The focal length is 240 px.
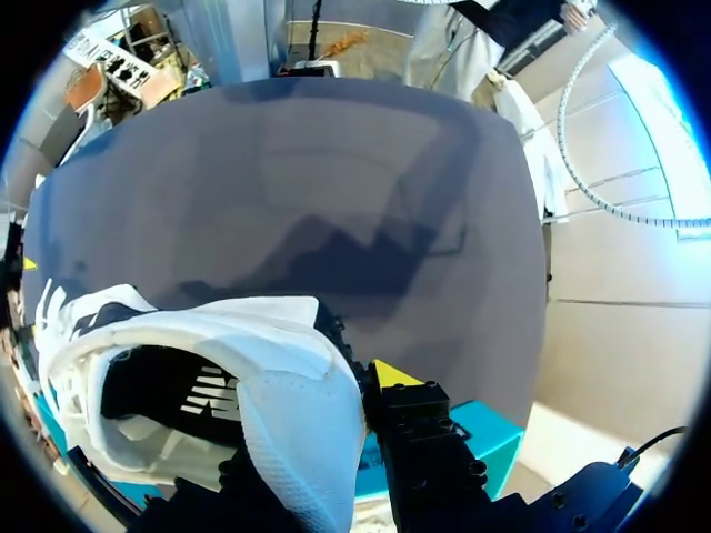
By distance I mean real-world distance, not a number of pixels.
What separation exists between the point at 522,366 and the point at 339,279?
1.505 feet

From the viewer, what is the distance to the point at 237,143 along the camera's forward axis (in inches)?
11.94

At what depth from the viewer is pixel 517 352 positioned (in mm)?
395

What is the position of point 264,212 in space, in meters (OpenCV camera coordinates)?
(-0.126, -0.085, 0.311)

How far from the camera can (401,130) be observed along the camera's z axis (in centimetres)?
35.7

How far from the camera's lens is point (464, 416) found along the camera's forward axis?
1.060ft

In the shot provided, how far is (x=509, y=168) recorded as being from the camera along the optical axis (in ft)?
1.339

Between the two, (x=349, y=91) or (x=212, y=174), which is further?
(x=349, y=91)

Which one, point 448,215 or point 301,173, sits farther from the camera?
point 448,215

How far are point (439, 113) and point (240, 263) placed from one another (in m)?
0.461

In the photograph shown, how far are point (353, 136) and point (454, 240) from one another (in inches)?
9.55

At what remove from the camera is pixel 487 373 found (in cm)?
37.7

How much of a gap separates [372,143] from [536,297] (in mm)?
469

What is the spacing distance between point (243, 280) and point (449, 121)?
1.571ft

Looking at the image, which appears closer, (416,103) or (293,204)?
(293,204)

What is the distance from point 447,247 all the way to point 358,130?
9.64 inches

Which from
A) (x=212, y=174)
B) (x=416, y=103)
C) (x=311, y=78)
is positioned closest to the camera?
(x=212, y=174)

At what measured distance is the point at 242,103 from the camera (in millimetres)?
304

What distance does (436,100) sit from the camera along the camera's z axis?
0.376m

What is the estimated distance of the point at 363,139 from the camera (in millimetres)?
343

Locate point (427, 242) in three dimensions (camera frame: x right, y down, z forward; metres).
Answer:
(0.116, -0.047, 0.358)

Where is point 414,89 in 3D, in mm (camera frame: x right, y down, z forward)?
(128, -380, 368)

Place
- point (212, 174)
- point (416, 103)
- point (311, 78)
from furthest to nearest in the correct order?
point (416, 103)
point (311, 78)
point (212, 174)
